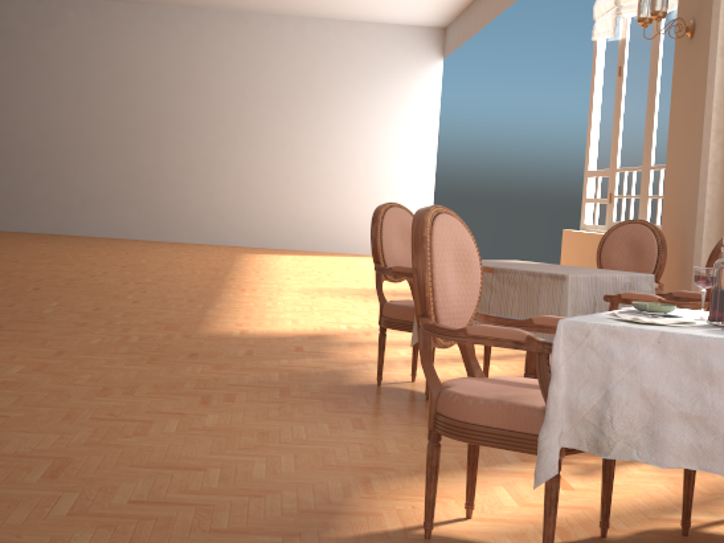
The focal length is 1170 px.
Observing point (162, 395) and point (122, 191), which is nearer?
point (162, 395)

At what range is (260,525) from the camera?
3327 millimetres

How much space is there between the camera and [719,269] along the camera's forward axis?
9.56 ft

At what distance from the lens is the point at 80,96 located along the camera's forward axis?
19.7 meters

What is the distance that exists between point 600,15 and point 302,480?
679 cm

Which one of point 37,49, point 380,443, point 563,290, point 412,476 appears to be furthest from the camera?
point 37,49

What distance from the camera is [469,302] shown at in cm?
346

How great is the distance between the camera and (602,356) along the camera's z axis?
2772 mm

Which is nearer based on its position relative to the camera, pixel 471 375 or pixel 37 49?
pixel 471 375

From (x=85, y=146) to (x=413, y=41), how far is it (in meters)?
5.88

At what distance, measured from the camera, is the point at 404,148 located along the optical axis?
66.3ft

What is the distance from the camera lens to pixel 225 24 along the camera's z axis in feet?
65.1

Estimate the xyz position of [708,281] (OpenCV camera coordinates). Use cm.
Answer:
(88, 2, 300)

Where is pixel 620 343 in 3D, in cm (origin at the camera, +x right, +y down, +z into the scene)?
(60, 17, 275)

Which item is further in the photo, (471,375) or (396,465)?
(396,465)

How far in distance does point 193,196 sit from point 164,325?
40.3ft

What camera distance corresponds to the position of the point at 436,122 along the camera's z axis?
66.3 feet

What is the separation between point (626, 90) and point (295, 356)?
3774 millimetres

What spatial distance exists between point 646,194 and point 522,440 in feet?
18.5

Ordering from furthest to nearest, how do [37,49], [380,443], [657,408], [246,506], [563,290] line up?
[37,49], [563,290], [380,443], [246,506], [657,408]

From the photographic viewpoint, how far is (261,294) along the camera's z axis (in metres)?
10.8

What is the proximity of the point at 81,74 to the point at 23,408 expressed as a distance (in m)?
15.8

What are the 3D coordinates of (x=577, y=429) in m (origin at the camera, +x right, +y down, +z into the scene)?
(0.51, 0.38, 2.81)
